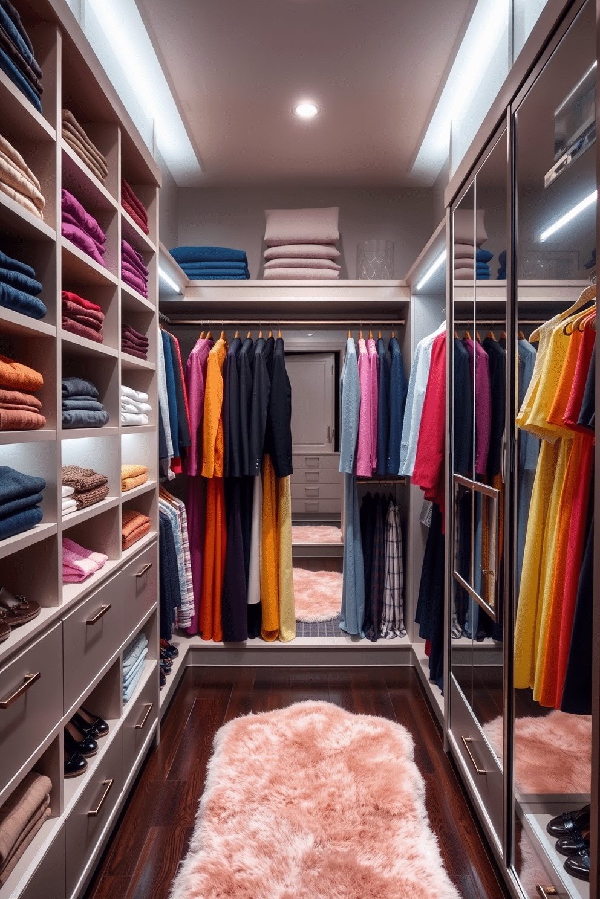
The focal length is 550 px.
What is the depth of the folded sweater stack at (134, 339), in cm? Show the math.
Edges: (123, 324), (146, 359)
Physical size across the view ≈ 16.1 cm
Size in pixels = sqrt((146 - 123)^2 + (359 - 324)^2) = 42 px
Depth = focal length * physical size / size in pixels = 550 * 16.1 / 42 = 210.8 cm
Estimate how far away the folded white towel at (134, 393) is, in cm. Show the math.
Edges: (121, 390), (148, 399)
Physical size across the view ≈ 10.9 cm
Size in pixels = sqrt((148 - 121)^2 + (399 - 390)^2) = 28 px
Depth = focal length * physical size / size in pixels = 550 * 10.9 / 28 = 214.1 cm
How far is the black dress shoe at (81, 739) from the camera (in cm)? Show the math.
Edges: (64, 727), (97, 752)
Physical size across the view ≈ 11.8 cm
Size in pixels = sqrt((97 - 64)^2 + (752 - 727)^2) = 41 px
Depth = focal length * physical size / size in pixels = 550 * 11.8 / 41 = 158.3 cm
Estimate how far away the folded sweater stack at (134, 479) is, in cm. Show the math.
Edges: (125, 464), (125, 491)
Physical size across the view ≈ 10.0 cm
Size in pixels = 491 - 464 = 27 px
Depth = focal length * physical size / size in pixels = 550 * 10.0 / 27 = 203.7 cm
